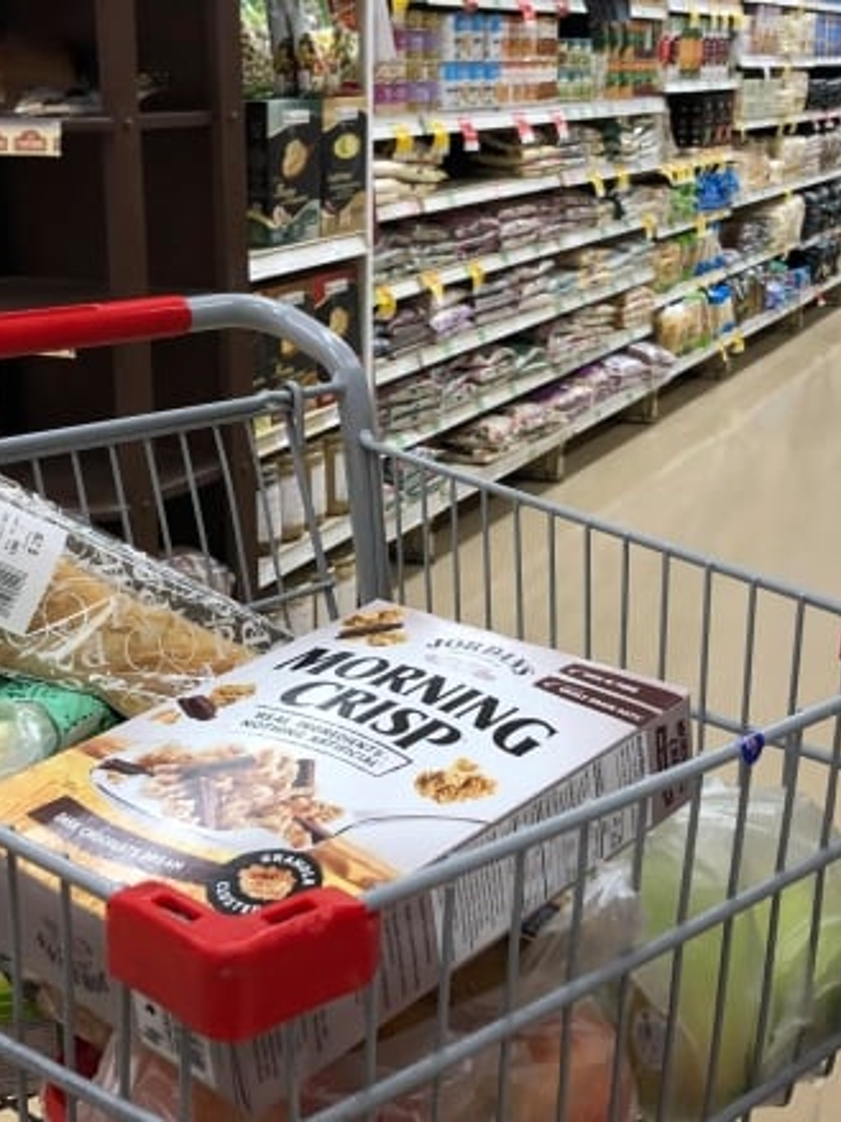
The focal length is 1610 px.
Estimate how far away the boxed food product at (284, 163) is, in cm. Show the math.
Edge pixels: (284, 97), (284, 244)
Physical size: about 29.1 cm
Size in the image = 244 - 97 = 147 px
Distance from the camera = focal length * physical size / size in the image = 1610 * 29.1 / 147 = 318.7 cm
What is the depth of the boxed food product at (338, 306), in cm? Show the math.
Edge pixels: (359, 268), (359, 354)
Physical size: about 18.9 cm
Size in the image = 354 - 268 = 86 px
Distance from the camera = focal length * physical size / size in the image = 1610 * 18.9 / 86 = 353.8 cm
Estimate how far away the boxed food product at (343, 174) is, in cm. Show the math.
Edge pixels: (344, 96), (340, 233)
Physical size: about 29.0 cm
Size in the image = sqrt((344 - 340)^2 + (233 - 96)^2) = 137 px
Distance from the camera = focal length * physical size / size in the image = 1610 * 29.0 / 137 = 340.8 cm
